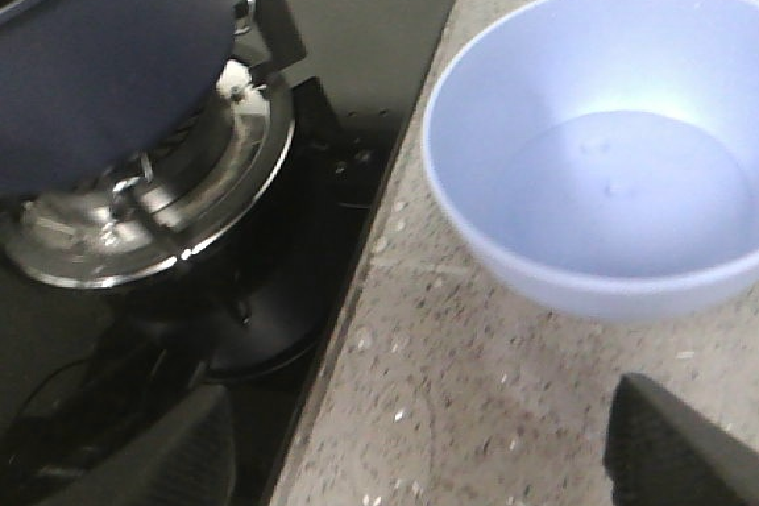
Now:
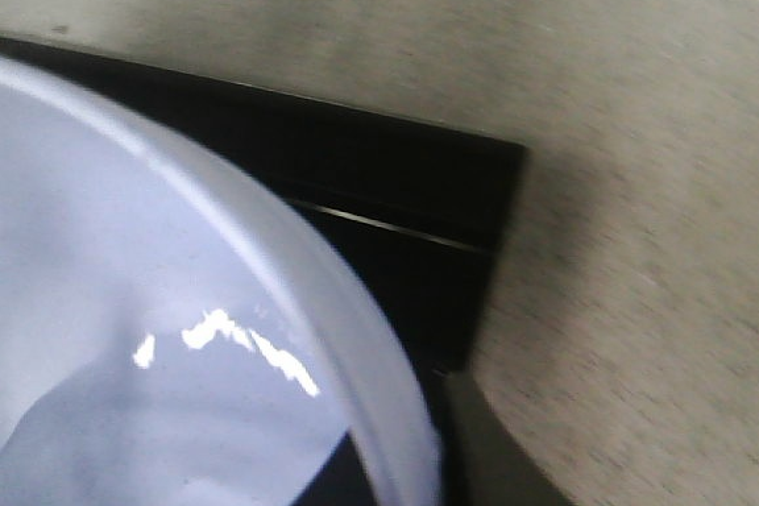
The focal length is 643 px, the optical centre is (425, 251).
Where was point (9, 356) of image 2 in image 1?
out of view
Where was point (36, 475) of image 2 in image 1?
out of view
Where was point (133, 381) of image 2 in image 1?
out of view
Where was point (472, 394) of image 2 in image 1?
on the gripper
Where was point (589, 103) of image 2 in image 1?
out of view
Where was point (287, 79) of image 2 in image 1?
out of view
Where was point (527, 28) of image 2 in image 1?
out of view
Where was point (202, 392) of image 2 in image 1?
out of view
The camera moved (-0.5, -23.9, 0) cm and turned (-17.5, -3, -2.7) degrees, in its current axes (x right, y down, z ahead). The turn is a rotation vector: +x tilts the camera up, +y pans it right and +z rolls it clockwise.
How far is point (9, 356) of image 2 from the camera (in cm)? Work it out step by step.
In image 1: out of view, so can't triangulate
Depth ≈ 14.7 cm
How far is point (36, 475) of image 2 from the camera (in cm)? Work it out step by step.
In image 1: out of view, so can't triangulate
Depth ≈ 15.1 cm
